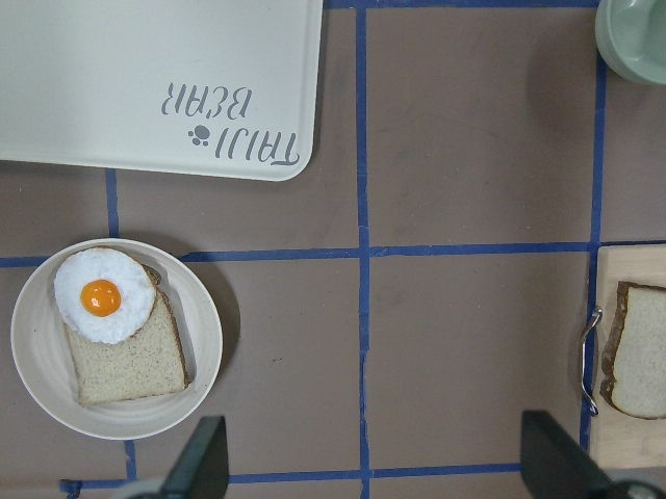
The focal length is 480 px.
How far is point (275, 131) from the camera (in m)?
0.467
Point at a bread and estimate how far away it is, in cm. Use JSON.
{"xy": [635, 352], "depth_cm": 48.2}
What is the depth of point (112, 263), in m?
0.456
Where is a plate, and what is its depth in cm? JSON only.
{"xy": [43, 359], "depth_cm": 47.6}
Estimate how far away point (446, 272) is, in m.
0.493
